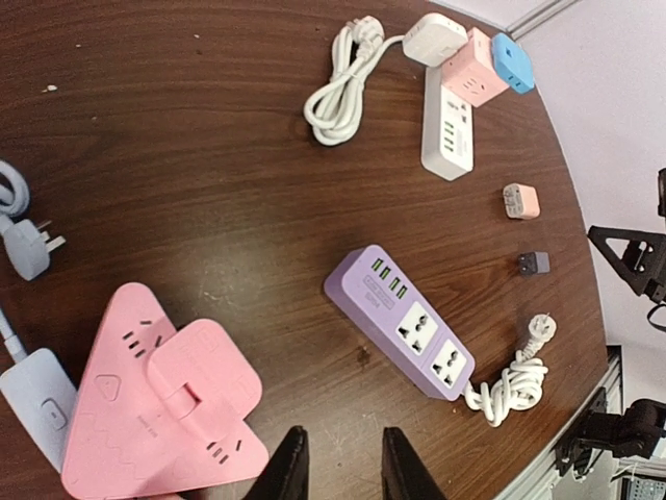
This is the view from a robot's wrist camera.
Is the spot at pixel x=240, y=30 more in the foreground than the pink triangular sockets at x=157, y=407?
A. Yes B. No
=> B
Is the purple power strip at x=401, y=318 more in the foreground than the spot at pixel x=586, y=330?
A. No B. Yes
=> B
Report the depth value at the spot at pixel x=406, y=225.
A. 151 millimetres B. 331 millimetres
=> B
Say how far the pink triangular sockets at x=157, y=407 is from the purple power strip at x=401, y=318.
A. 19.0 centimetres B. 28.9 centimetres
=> A
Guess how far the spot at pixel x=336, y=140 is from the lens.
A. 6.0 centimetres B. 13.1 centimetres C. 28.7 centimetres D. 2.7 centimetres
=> C
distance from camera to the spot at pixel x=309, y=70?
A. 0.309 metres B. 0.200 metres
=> A
